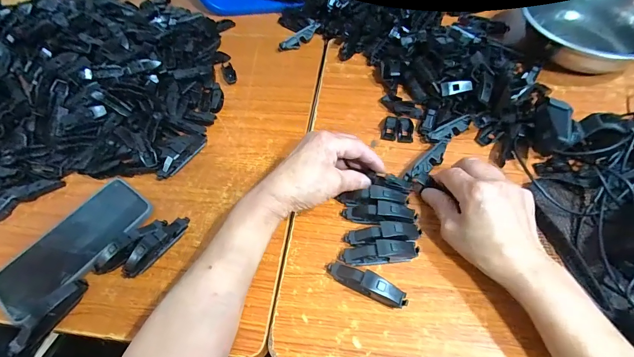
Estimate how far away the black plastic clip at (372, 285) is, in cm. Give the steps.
Edges: (328, 264), (408, 301)
Physical size ≈ 8.6 cm
Size in the image = √((408 - 328)² + (301 - 264)²) = 88 px
Focal length ≈ 330 px
Distance = focal length × physical size / size in the image = 330 × 8.6 / 88 = 32.2 cm
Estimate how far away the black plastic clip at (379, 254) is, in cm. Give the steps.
Edges: (338, 256), (418, 248)
Physical size ≈ 8.3 cm
Size in the image = √((418 - 338)² + (256 - 248)²) = 80 px
Distance = focal length × physical size / size in the image = 330 × 8.3 / 80 = 34.2 cm
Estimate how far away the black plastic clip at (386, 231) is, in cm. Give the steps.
Edges: (343, 236), (421, 230)
Physical size ≈ 8.2 cm
Size in the image = √((421 - 343)² + (236 - 230)²) = 78 px
Distance = focal length × physical size / size in the image = 330 × 8.2 / 78 = 34.7 cm
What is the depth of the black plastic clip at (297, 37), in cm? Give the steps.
Edges: (280, 51), (320, 23)
Physical size ≈ 8.2 cm
Size in the image = √((320 - 280)² + (51 - 23)²) = 49 px
Distance = focal length × physical size / size in the image = 330 × 8.2 / 49 = 55.2 cm
